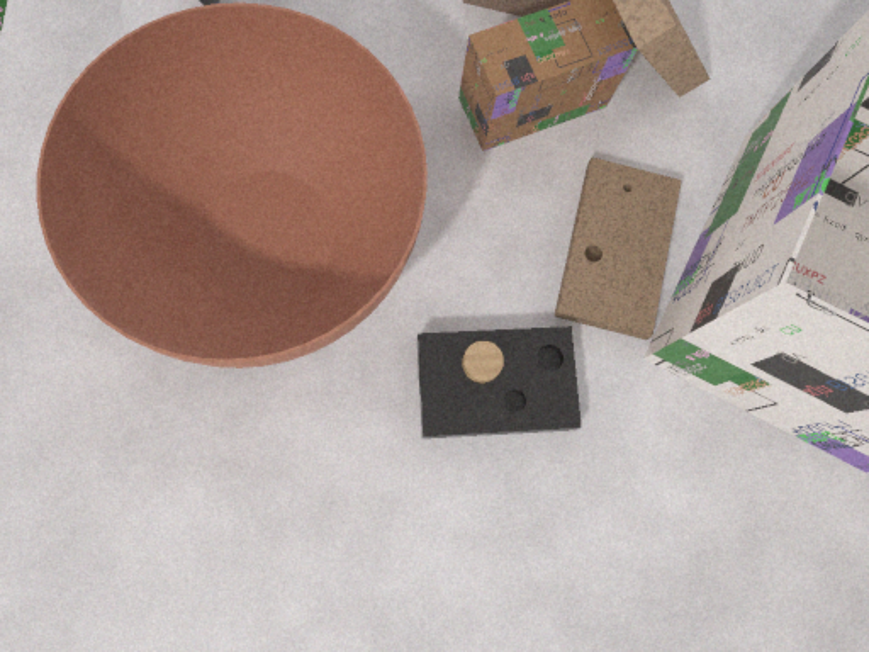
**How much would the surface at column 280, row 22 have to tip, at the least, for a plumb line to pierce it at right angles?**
About 87 deg.

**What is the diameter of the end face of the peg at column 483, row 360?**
About 0.02 m.

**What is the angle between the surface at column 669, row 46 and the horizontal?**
About 90 deg.

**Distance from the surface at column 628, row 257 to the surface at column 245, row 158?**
About 0.24 m.

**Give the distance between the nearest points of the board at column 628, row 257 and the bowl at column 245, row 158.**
About 0.10 m.

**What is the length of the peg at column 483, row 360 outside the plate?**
About 0.01 m.

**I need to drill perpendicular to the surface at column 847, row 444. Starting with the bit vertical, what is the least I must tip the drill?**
About 90 deg.

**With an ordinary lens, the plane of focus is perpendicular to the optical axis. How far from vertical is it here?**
About 77 deg.

